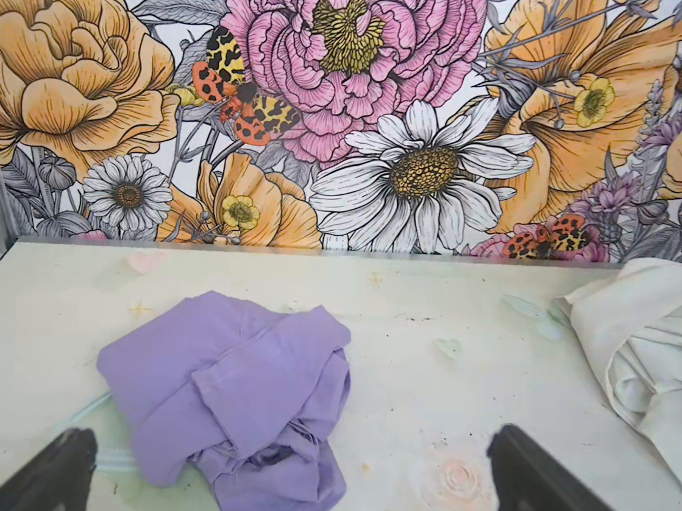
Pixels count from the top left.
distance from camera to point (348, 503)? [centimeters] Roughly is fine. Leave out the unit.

37

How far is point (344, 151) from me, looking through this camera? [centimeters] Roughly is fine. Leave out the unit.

60

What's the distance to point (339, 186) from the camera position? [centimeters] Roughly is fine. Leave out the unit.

63

